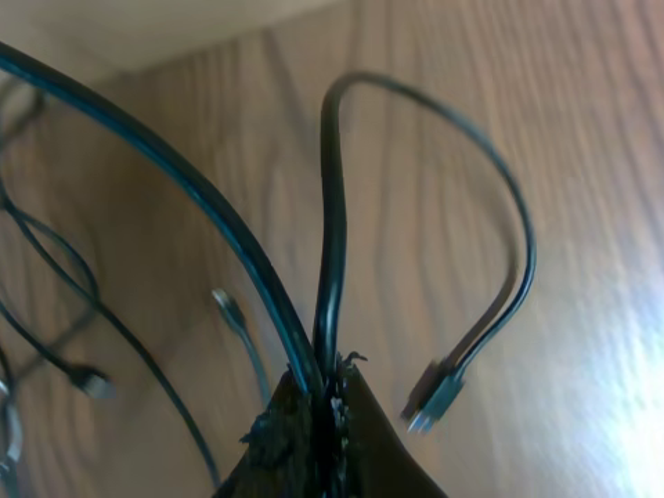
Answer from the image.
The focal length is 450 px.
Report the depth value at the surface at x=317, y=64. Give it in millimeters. 288 millimeters
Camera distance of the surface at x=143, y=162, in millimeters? 321 millimeters
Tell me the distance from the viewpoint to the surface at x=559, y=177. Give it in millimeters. 250 millimeters
